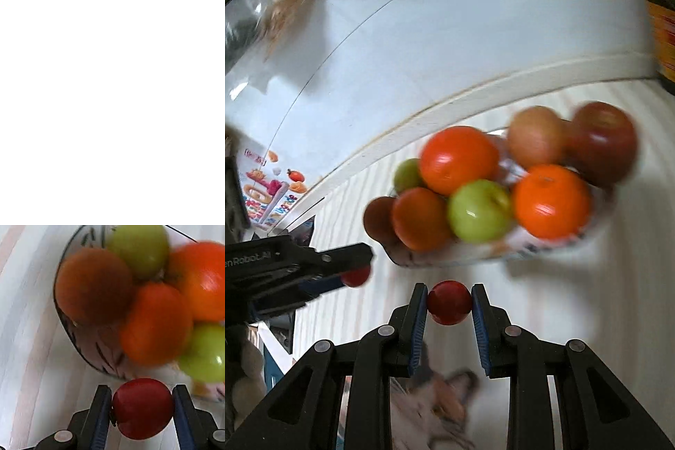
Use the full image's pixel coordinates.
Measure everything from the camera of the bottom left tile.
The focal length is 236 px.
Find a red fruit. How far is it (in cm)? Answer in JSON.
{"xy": [143, 409], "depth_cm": 10.6}
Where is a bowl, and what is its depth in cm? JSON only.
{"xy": [77, 333], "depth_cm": 18.5}
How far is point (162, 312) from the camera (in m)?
0.16
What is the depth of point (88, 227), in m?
0.21
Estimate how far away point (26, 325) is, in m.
0.18
